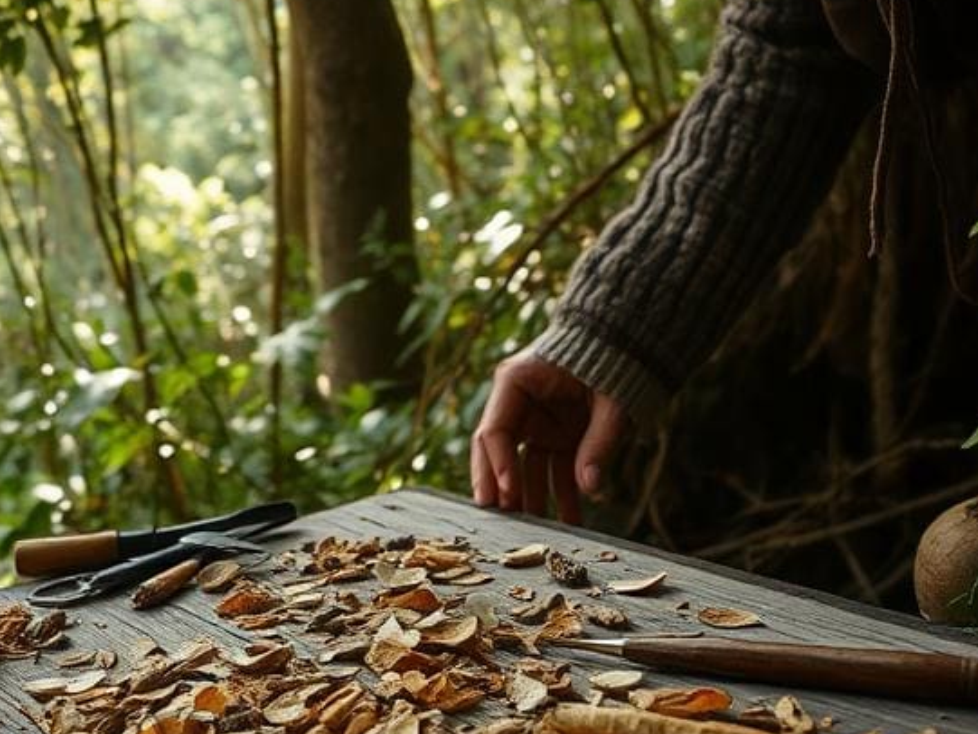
the scissors distance from lens = 101 cm
point x=751, y=67 distance from lens = 108 cm
the sweater sleeve distance from lens = 108 cm
